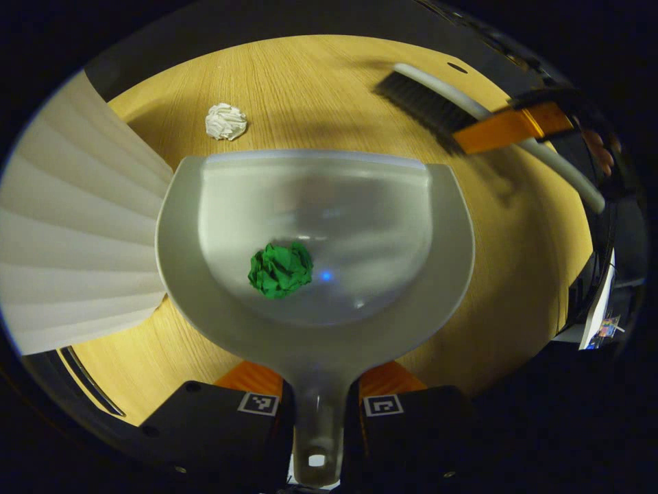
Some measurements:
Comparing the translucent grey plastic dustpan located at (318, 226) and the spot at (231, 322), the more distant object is the translucent grey plastic dustpan located at (318, 226).
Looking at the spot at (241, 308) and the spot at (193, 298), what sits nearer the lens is the spot at (193, 298).
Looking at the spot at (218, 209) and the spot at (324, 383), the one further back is the spot at (218, 209).
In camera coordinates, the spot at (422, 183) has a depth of 15.9 cm.
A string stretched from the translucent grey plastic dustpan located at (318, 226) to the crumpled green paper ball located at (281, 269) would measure 4.5 cm.
